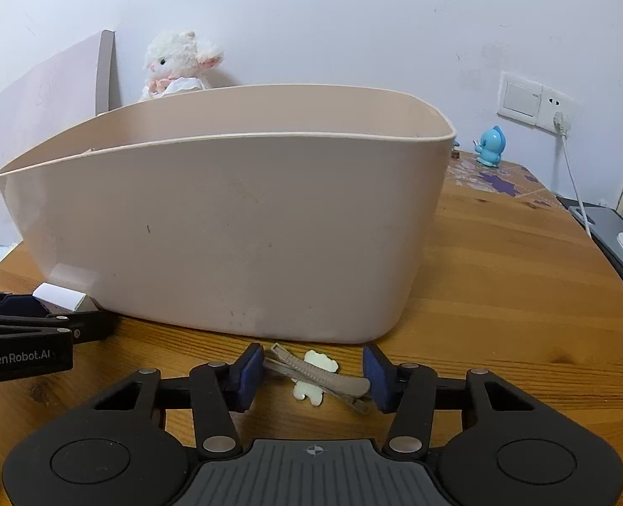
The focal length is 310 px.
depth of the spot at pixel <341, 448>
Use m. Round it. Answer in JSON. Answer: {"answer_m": 0.05}
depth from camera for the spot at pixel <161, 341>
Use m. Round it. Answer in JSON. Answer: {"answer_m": 0.17}
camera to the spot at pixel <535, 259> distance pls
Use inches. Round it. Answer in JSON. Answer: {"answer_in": 10}
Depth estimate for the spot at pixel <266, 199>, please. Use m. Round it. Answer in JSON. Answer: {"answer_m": 0.11}
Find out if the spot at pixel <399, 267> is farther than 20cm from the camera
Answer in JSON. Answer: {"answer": false}
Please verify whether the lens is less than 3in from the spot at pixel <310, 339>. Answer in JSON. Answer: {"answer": false}
